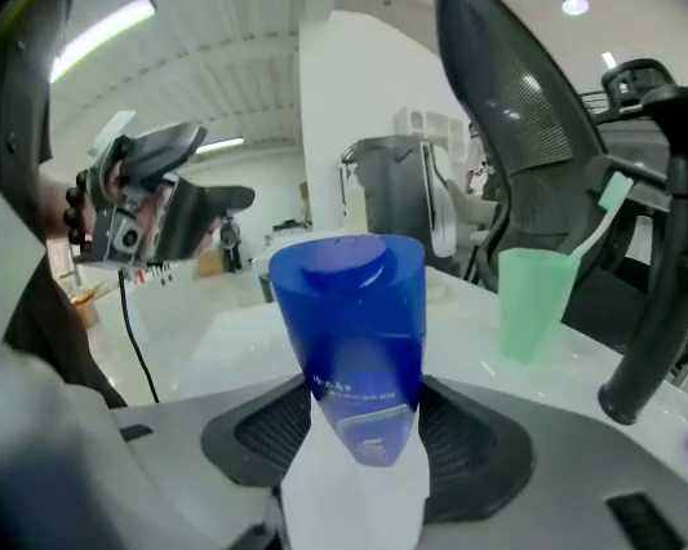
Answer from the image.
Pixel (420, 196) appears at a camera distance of 108.9 centimeters.
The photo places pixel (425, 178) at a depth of 106.5 centimeters.
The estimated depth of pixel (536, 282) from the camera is 10.3 centimeters.
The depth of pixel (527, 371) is 11.6 centimeters.
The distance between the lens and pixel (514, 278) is 12.0 centimeters.
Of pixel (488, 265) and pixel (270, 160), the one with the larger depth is pixel (270, 160).
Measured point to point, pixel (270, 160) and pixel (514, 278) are 455.0 centimeters apart.
